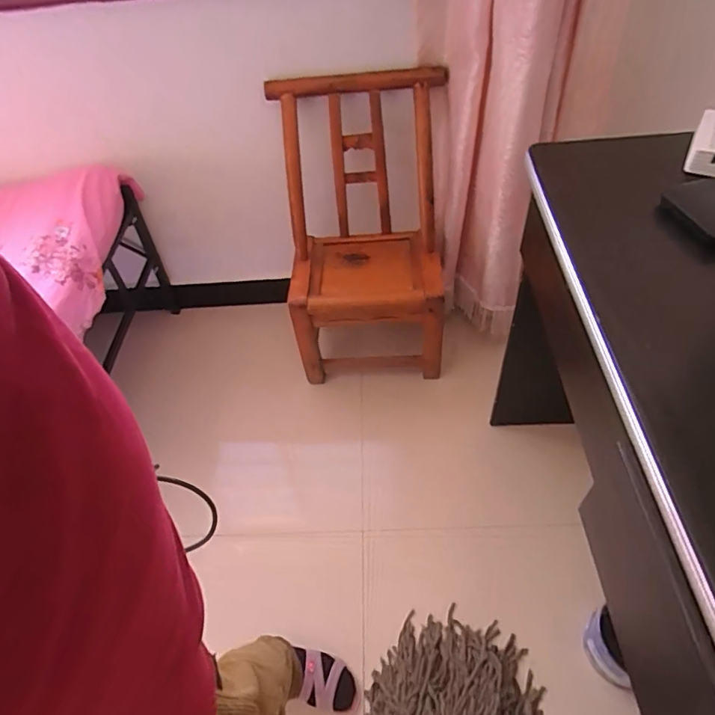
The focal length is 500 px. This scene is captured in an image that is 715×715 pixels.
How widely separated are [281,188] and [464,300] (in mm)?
562

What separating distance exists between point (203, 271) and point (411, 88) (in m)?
0.798

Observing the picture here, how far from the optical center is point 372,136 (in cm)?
111.3

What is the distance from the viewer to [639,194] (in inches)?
29.43

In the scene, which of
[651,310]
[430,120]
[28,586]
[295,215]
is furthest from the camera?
[295,215]

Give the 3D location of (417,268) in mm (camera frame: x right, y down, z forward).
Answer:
(148, -217, 1217)

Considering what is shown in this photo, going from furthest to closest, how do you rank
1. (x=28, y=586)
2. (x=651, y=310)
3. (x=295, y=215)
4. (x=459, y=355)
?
(x=459, y=355) > (x=295, y=215) > (x=651, y=310) > (x=28, y=586)

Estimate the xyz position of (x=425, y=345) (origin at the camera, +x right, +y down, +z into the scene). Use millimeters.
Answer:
(169, -31, 1237)

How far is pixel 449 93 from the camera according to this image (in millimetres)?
1038

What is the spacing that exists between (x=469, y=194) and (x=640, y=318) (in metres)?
0.582

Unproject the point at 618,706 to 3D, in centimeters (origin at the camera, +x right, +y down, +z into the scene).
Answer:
(45.3, 60.5, 86.0)

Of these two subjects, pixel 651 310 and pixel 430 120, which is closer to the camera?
pixel 651 310

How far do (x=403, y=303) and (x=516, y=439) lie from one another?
45.3cm

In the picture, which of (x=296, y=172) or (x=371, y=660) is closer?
(x=371, y=660)

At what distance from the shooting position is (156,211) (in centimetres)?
146.2

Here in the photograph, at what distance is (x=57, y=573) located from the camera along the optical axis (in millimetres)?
140

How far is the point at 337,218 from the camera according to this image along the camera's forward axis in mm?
1249

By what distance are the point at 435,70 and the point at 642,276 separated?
67.7cm

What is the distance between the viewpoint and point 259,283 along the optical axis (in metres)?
1.518

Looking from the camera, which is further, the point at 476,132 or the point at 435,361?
the point at 435,361

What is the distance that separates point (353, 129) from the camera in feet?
3.631

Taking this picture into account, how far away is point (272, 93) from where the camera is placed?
1118 millimetres

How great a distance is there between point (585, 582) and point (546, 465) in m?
0.280
